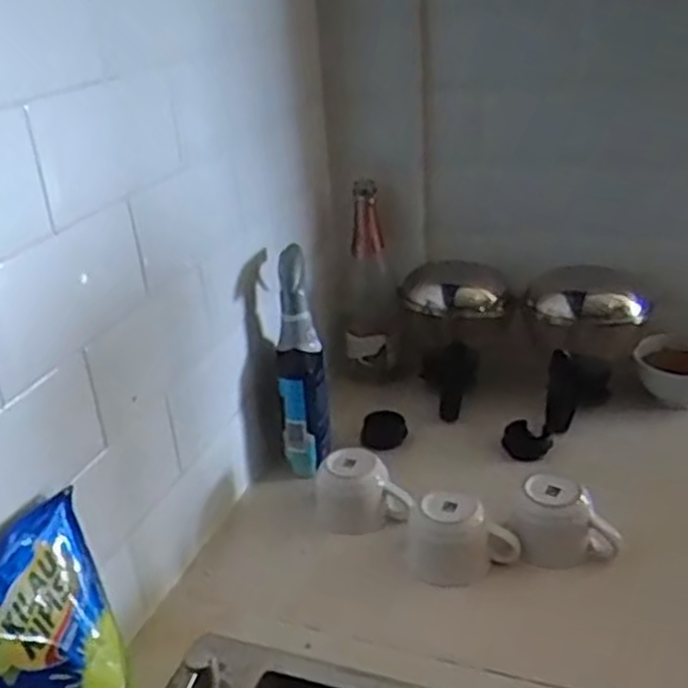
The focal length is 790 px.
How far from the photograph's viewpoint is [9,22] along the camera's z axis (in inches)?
22.37

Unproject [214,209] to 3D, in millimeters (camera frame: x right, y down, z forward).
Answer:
(-136, -140, 824)

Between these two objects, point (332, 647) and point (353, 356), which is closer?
point (332, 647)

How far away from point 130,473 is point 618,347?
2.155 feet

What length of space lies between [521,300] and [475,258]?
0.306 feet

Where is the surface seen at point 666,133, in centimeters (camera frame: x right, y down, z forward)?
(44.1, -28.8, 111.6)

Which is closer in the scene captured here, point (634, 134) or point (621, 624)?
point (621, 624)

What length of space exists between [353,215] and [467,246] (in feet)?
0.588

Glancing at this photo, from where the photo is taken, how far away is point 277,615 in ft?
2.558

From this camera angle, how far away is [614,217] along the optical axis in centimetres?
105.8

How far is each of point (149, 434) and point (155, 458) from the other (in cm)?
3.0

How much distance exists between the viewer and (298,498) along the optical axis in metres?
0.949

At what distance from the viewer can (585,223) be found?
1.076 meters

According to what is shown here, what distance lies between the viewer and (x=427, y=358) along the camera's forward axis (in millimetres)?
1132

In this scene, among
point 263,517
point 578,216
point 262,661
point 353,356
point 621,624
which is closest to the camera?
point 262,661

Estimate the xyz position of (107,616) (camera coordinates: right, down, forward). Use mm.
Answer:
(-194, 223, 632)

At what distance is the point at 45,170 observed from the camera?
599mm

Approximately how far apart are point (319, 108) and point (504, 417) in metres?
0.489

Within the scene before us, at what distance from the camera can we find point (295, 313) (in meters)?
0.930

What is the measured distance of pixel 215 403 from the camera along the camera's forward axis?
0.888 m

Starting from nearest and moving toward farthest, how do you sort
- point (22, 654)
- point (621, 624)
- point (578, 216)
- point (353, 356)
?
point (22, 654) < point (621, 624) < point (578, 216) < point (353, 356)

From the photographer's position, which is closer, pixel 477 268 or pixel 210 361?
pixel 210 361

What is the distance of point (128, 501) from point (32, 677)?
0.205m
